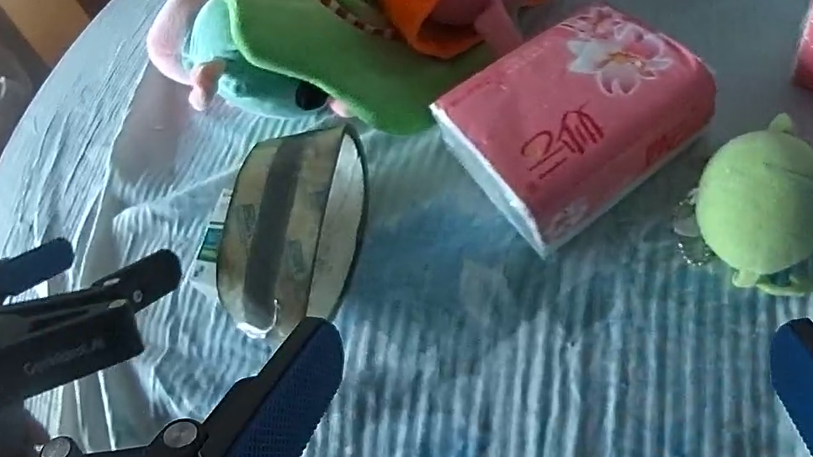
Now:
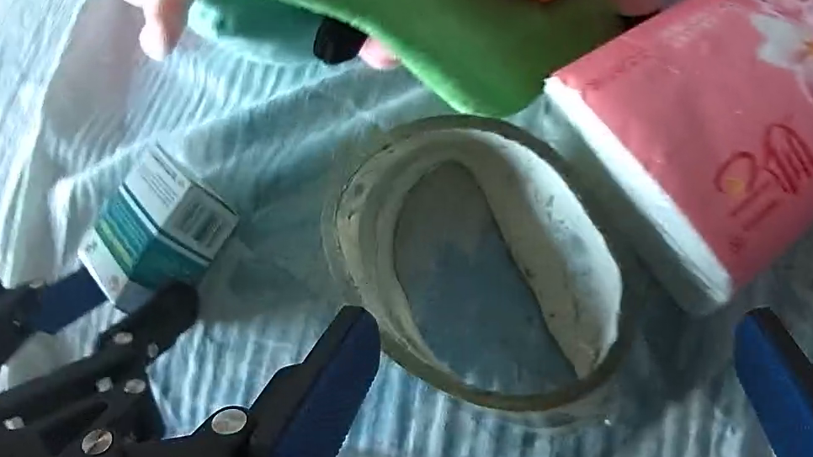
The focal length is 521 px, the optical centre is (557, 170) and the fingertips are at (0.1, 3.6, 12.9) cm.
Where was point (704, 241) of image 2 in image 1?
[507, 187]
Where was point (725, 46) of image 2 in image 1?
[544, 66]
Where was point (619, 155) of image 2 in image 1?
[465, 145]
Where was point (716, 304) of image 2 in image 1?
[537, 241]
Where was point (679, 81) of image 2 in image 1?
[506, 93]
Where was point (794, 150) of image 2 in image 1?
[584, 125]
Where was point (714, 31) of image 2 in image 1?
[538, 58]
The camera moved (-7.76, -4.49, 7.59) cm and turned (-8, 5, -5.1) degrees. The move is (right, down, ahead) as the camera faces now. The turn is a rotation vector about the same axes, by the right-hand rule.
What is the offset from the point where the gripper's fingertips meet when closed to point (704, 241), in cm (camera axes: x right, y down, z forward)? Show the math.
Same point in image 1: (507, 187)
Lens distortion: small
Corrected for the turn = (507, 187) rotated by (8, -5, 5.1) degrees = (462, 107)
Disparity in x = 462 - 704 = -242 px
Pixels from centre = 462 - 557 = -95 px
Depth = (focal length · move right - pixels from centre · move ahead) / disparity = (521 · (-7.76) - (-95) · 7.59) / (-242) = (-4042.96 - (-721.05)) / (-242) = -3321.91 / (-242) = 13.7 cm
Right of the camera = (x - centre x) · depth / focal length = (704 - 557) · 13.7 / 521 = 3.9 cm
Down from the camera = (y - centre y) · depth / focal length = (241 - 170) · 13.7 / 521 = 1.9 cm
Offset = (right, down, depth) - fingertips = (3.9, 1.9, 13.7) - (0.1, 3.6, 12.9) = (3.8, -1.7, 0.8) cm
Between the fingers? maybe
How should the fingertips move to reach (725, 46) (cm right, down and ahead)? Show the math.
Same point in image 1: (544, 66)
Lens distortion: small
Corrected for the turn = (544, 66) rotated by (8, -5, 5.1) degrees = (510, -16)
Disparity in x = 510 - 725 = -215 px
Pixels from centre = 510 - 557 = -47 px
Depth = (focal length · move right - pixels from centre · move ahead) / disparity = (521 · (-7.76) - (-47) · 7.59) / (-215) = (-4042.96 - (-356.73)) / (-215) = -3686.23 / (-215) = 17.1 cm
Right of the camera ≈ 5.9 cm
Down from the camera ≈ -4.3 cm
Offset = (right, down, depth) - fingertips = (5.9, -4.3, 17.1) - (0.1, 3.6, 12.9) = (5.8, -7.9, 4.2) cm
Between the fingers? no
